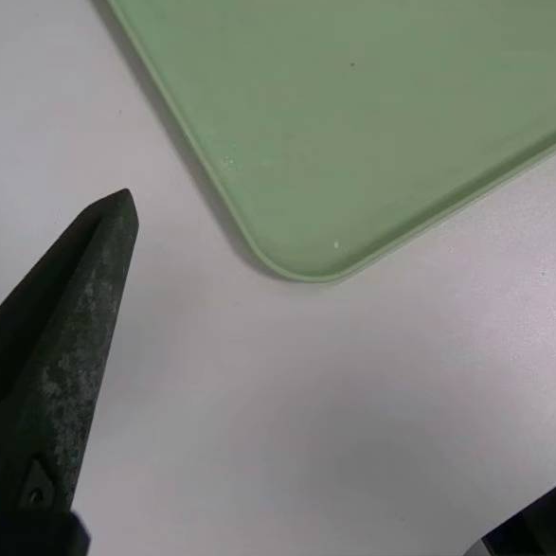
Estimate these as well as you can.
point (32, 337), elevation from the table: 0.201 m
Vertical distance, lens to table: 0.291 m
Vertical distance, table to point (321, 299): 0.000 m
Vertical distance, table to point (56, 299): 0.195 m
